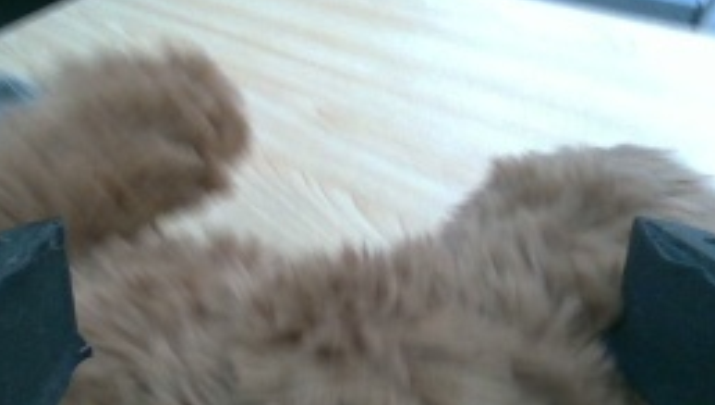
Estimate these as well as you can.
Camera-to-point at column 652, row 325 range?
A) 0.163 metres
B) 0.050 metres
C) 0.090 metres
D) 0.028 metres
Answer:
C
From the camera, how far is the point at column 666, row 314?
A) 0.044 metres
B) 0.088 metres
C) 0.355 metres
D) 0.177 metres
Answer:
B
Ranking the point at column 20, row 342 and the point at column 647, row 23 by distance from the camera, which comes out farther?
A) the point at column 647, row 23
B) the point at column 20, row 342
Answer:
A
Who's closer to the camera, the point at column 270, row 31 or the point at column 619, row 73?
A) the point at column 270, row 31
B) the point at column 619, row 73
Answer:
B
